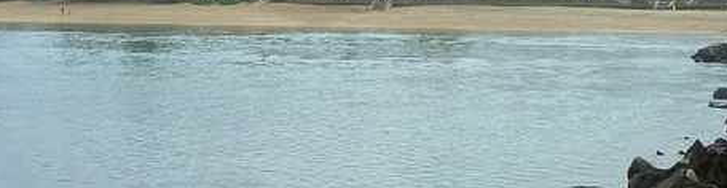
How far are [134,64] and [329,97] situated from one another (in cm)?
1198

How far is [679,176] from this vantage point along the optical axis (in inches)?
400

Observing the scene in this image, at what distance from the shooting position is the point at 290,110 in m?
24.3

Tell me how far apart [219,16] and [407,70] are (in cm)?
3930

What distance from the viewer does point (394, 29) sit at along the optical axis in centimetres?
6398

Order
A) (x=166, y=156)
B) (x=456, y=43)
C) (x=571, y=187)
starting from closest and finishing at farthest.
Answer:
(x=571, y=187) < (x=166, y=156) < (x=456, y=43)

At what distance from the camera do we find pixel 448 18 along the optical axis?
70.1 meters

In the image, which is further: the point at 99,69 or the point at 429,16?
the point at 429,16

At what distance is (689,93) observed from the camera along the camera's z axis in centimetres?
2765

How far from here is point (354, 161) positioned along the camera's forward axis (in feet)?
57.5

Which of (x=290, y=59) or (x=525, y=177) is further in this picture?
(x=290, y=59)

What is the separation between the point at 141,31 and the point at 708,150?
53.6m

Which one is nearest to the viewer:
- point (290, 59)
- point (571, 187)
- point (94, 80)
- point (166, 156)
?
point (571, 187)

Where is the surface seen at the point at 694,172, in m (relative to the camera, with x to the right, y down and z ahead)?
(2.58, 0.62, 10.70)

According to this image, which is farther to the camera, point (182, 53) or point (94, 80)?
point (182, 53)

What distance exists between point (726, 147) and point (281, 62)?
26.3 metres

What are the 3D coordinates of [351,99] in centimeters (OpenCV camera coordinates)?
(-25, 11, 2688)

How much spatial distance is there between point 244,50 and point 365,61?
7.02m

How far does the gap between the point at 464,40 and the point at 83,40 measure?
15345mm

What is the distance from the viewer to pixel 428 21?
2682 inches

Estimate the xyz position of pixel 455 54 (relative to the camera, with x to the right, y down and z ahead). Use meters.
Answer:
(2.93, -1.26, 43.29)

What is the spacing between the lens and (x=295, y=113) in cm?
2376

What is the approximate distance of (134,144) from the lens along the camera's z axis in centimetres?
1944
